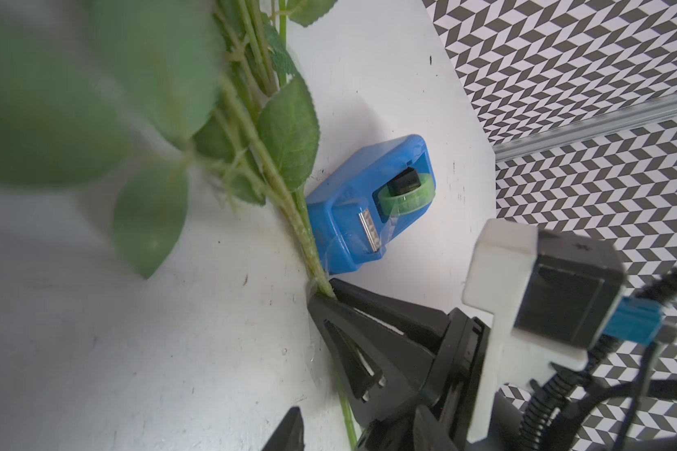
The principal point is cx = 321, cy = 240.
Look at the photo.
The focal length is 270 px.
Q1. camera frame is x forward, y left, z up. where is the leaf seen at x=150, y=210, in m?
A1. (0.112, 0.075, 0.015)

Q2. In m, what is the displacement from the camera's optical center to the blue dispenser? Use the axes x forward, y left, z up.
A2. (0.185, -0.025, 0.033)

